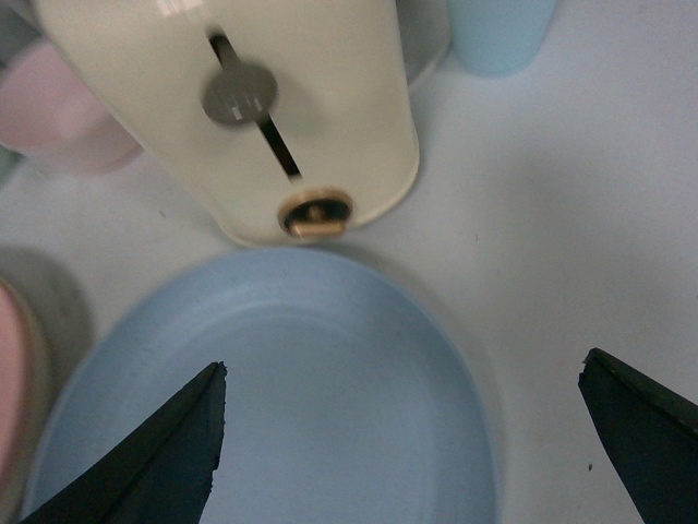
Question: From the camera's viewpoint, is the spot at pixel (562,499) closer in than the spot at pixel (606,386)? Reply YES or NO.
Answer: NO

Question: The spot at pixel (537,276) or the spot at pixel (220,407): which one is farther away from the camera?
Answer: the spot at pixel (537,276)

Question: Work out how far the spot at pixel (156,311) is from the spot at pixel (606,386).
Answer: 22.6 centimetres

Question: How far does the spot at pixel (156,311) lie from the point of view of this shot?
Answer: 24.5 centimetres

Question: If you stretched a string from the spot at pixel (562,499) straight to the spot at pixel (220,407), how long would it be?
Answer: 17.1 centimetres

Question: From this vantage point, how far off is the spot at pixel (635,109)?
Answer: 25.9 centimetres

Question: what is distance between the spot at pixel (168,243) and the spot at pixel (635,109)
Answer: 30.6 centimetres

